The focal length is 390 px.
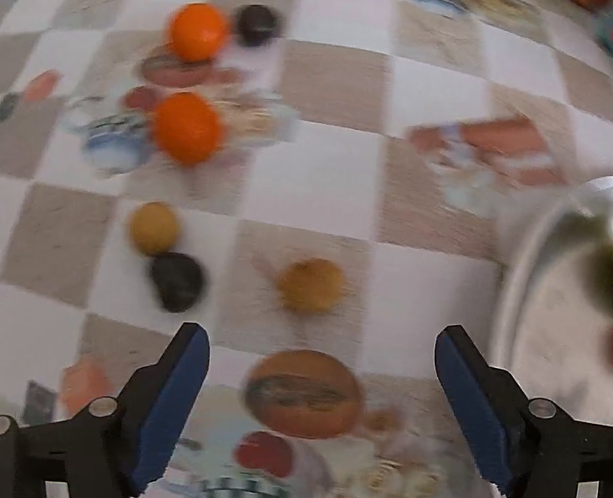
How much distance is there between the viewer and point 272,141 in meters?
0.201

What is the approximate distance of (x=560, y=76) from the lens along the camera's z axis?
226mm

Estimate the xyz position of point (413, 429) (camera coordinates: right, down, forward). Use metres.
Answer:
(0.048, 0.083, 0.162)

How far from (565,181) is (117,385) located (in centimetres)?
27.3

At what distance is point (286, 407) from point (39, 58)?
0.949ft

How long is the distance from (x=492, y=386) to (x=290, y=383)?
0.104 meters

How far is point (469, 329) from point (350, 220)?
0.080 m

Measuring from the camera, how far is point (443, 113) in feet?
0.689

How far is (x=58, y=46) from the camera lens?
0.220 meters

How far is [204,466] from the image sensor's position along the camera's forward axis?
0.501 ft

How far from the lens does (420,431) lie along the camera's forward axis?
0.529 ft

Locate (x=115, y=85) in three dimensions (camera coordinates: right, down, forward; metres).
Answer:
(-0.122, -0.101, 0.210)

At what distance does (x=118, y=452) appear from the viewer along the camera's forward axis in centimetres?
6.5

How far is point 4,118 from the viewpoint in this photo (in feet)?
0.664

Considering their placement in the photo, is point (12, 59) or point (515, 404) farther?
point (12, 59)

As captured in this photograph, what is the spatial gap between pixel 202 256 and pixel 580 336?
205mm

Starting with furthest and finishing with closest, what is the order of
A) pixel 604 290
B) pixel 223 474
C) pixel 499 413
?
pixel 604 290
pixel 223 474
pixel 499 413

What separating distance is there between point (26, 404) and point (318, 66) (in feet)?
0.830

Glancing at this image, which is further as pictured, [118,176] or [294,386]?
[118,176]

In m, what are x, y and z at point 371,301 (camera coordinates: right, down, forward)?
(0.030, 0.024, 0.178)

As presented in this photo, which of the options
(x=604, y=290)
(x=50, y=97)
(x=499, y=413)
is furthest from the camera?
(x=50, y=97)

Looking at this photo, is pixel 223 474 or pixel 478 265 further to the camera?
pixel 478 265

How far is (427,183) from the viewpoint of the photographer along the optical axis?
19.7 cm
